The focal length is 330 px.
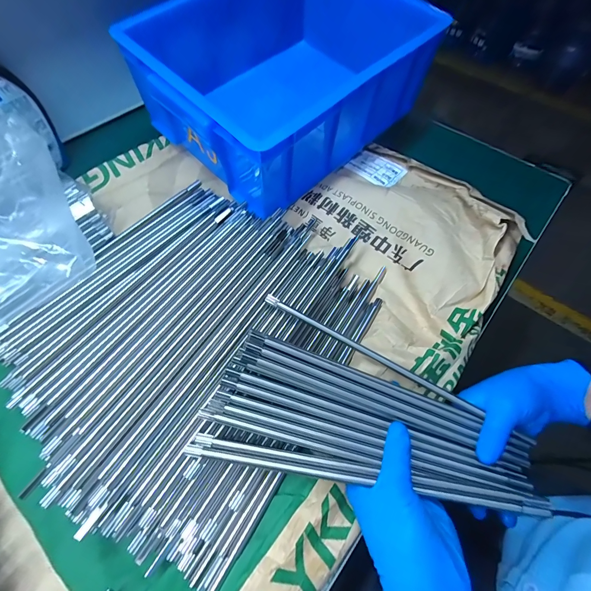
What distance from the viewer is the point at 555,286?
1.650m

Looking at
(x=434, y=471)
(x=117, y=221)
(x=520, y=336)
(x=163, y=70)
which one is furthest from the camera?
(x=520, y=336)

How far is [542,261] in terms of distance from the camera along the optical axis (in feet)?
5.296

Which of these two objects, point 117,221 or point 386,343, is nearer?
point 386,343

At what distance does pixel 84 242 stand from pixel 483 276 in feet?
1.223

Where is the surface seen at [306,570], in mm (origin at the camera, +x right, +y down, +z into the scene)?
(8, 200, 238)

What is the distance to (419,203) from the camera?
1.304ft

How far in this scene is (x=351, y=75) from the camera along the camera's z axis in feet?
1.861

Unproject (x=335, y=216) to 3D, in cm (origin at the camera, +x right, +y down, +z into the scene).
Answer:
(5.1, -10.1, 41.8)

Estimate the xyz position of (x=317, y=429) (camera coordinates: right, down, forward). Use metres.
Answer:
(0.018, 0.107, 0.262)

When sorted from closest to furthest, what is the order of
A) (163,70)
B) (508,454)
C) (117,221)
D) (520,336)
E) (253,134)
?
(508,454) → (163,70) → (117,221) → (253,134) → (520,336)

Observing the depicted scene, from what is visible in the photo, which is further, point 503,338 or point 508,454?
point 503,338

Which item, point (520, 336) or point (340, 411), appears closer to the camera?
point (340, 411)

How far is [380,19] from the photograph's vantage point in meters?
0.477

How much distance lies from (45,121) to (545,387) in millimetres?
662

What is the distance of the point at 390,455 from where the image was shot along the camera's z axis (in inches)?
9.84

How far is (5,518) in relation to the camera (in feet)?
0.846

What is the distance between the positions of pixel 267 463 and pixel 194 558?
0.089 m

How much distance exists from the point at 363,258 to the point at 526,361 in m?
1.183

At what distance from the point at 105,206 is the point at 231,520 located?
0.397 meters

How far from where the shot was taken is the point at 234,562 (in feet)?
0.777

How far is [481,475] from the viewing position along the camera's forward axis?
0.278m

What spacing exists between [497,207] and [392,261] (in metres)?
0.132
